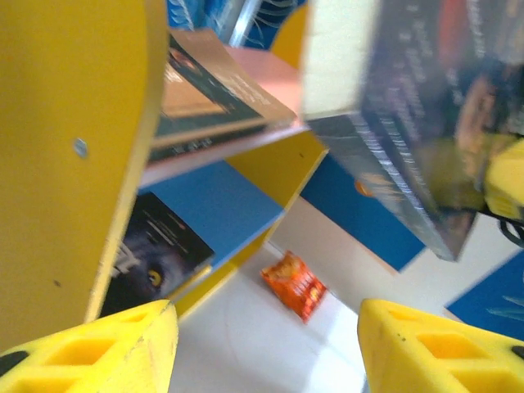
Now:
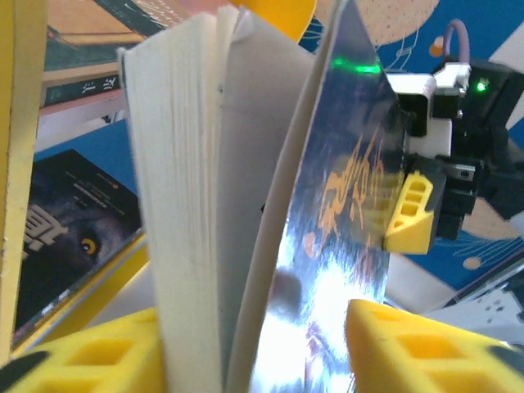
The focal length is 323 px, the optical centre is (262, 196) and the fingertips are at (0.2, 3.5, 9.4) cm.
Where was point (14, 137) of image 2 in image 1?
[123, 185]
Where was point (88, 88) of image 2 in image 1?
[178, 150]
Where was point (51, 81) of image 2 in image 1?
[155, 145]
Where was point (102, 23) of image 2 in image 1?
[192, 98]
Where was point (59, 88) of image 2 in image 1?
[159, 149]
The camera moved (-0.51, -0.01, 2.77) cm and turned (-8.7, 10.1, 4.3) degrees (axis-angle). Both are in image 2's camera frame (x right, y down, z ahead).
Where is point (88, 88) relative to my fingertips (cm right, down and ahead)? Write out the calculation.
In image 1: (178, 150)
Lens distortion: small, but the shift is too small to rely on once the turn is undone
Depth by eye ~ 15.8 cm
Right of the camera = (x - centre x) * depth / focal length = (88 - 262) * 15.8 / 323 = -8.5 cm
Down from the camera = (y - centre y) * depth / focal length = (88 - 196) * 15.8 / 323 = -5.3 cm
From the fingertips = (right, down, depth) - fingertips = (-8.5, -5.3, 15.8) - (0.2, 3.5, 9.4) = (-8.7, -8.8, 6.4) cm
Between the fingers? no
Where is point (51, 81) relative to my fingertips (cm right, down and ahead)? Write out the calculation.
In image 1: (155, 145)
Lens distortion: small
With the camera's turn undone = (155, 145) rotated by (8.7, -10.1, -4.3) degrees = (76, 98)
Shift in x = 76 - 51 = 25 px
Pixels from centre = 76 - 262 = -186 px
Depth = (focal length * move right - pixels from centre * move ahead) / shift = (323 * (-0.51) - (-186) * 2.77) / 25 = (-164.73 - (-515.22)) / 25 = 350.49 / 25 = 14.0 cm
Right of the camera ~ -9.3 cm
Down from the camera ~ -5.0 cm
From the fingertips = (right, down, depth) - fingertips = (-9.3, -5.0, 14.0) - (0.2, 3.5, 9.4) = (-9.5, -8.5, 4.6) cm
Between the fingers? no
